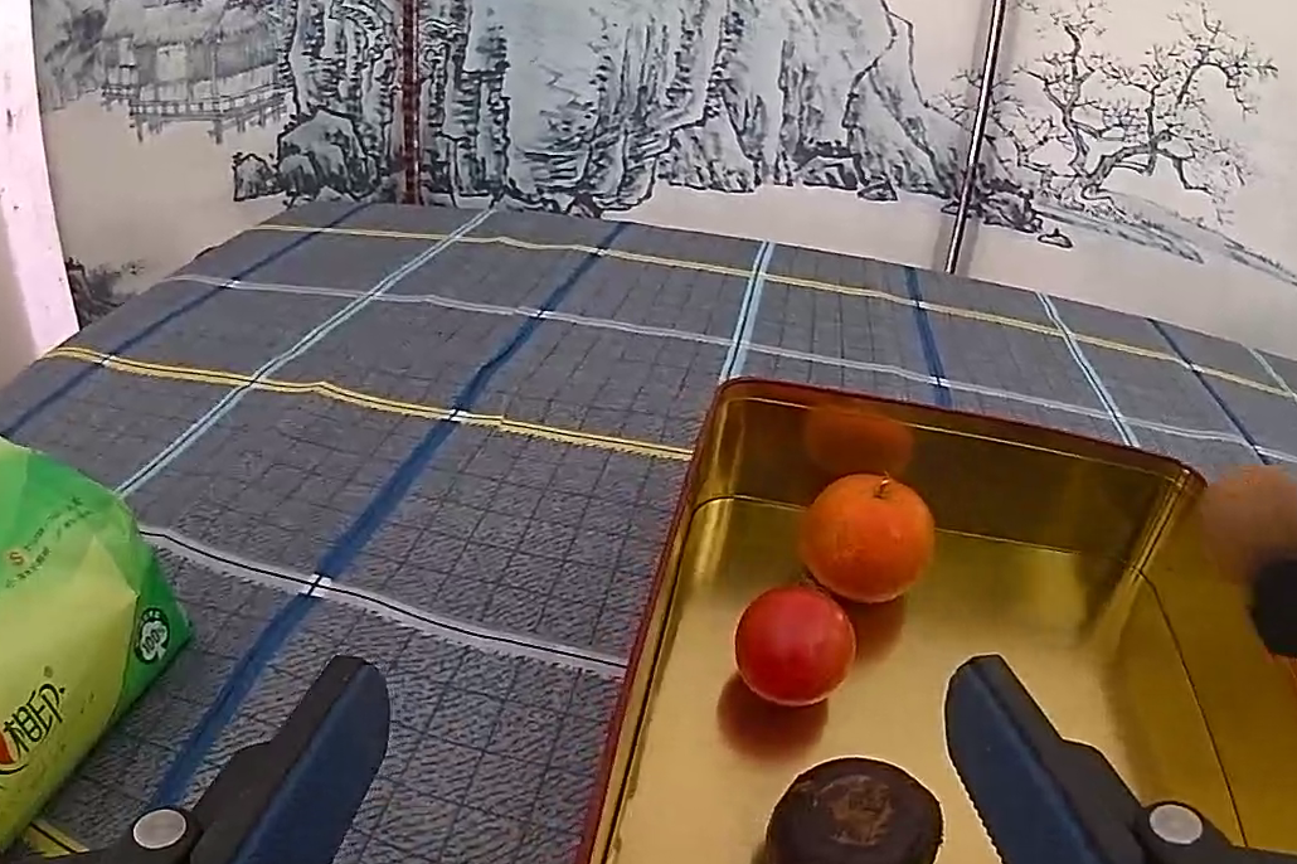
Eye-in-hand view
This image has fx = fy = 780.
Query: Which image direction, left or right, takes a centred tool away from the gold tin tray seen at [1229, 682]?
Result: Left
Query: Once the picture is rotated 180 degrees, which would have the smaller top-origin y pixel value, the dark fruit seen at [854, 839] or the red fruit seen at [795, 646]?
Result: The dark fruit
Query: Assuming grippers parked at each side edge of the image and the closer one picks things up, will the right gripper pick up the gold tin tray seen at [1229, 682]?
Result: Yes
